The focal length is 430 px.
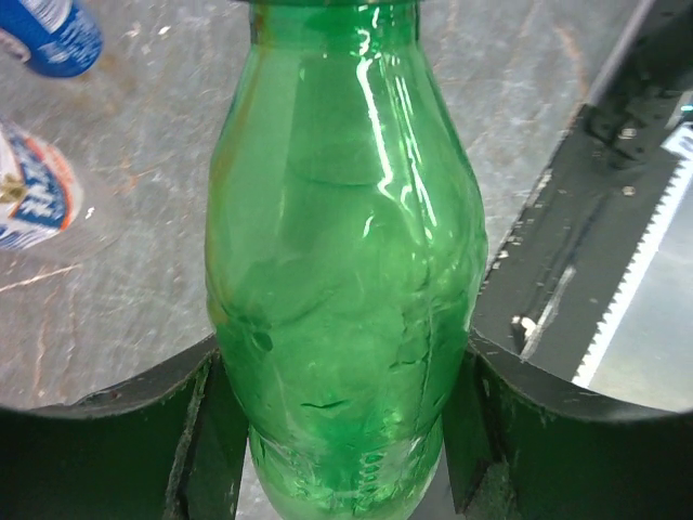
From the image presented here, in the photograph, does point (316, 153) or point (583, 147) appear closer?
point (316, 153)

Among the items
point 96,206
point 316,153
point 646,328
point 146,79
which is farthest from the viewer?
point 646,328

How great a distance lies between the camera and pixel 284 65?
78 millimetres

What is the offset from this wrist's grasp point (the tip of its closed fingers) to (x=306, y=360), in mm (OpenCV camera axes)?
(-7, 1, -62)

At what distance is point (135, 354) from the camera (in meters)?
0.336

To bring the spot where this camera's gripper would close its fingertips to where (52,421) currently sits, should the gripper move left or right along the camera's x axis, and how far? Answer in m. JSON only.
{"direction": "left", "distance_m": 0.021}

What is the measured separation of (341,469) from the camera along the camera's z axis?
0.342ft

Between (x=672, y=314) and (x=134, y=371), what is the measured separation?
47.9 cm

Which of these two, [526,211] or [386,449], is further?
[526,211]

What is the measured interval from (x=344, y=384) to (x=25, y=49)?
295 millimetres

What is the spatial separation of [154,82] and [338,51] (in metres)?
0.345

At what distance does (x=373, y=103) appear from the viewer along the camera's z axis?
0.078 metres

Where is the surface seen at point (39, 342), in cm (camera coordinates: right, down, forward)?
(-24.5, 6.4, 32.7)

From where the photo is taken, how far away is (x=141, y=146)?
1.150ft

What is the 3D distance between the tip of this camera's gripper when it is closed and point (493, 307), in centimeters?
25.9

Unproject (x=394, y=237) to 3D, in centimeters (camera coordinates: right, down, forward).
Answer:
(0.8, -0.4, 8.1)

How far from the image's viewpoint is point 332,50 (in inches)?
3.00

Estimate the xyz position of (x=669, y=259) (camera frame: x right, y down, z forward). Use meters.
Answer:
(0.301, -0.002, 0.399)

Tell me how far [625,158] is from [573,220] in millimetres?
82

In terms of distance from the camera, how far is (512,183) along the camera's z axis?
0.389m

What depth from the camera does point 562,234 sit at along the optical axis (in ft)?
1.275

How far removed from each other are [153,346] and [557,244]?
1.181 feet

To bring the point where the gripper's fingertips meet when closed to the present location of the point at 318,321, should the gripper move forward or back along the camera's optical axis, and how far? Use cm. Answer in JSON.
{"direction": "back", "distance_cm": 6.5}

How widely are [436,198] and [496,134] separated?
34.4cm

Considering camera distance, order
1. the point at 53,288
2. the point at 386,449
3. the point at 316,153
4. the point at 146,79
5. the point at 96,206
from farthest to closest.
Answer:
the point at 146,79, the point at 53,288, the point at 96,206, the point at 386,449, the point at 316,153

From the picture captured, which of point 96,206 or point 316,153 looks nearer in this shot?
point 316,153

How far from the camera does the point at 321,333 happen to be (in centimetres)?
8.5
